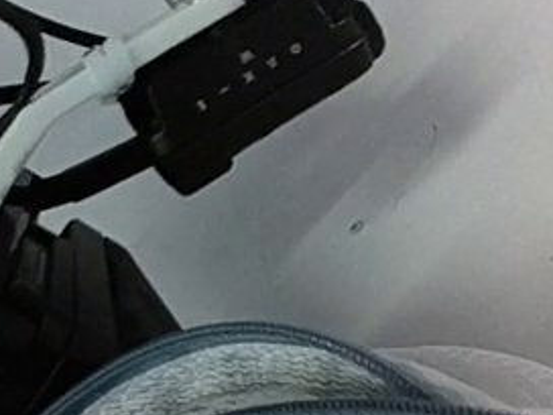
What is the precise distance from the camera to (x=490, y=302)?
0.191 metres

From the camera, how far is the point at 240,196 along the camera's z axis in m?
0.244

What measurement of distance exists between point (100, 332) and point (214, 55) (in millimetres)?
54

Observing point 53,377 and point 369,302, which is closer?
point 53,377

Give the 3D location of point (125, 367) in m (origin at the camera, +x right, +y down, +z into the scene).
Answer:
(-0.023, 0.024, 0.102)

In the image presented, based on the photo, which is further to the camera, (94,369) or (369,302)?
(369,302)

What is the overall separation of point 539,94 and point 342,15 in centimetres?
11.4

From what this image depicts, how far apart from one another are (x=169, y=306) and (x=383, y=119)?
96 millimetres

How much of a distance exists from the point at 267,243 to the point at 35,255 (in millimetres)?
113

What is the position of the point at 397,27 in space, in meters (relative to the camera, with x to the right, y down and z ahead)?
(0.046, -0.067, 0.254)

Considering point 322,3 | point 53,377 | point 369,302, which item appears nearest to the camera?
point 53,377

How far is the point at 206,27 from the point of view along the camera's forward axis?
0.408 ft

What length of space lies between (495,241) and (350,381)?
11.3cm

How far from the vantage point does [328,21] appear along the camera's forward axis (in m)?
0.129

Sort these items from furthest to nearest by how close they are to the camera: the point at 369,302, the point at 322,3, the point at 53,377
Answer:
1. the point at 369,302
2. the point at 322,3
3. the point at 53,377

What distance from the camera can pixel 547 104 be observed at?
21.4 cm

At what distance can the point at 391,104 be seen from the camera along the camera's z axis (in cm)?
23.8

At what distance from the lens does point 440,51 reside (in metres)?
0.241

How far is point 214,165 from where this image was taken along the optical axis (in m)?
0.134

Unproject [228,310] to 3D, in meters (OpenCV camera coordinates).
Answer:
(-0.015, 0.033, 0.222)

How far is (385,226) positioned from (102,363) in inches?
4.84

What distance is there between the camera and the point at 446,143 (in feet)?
0.728
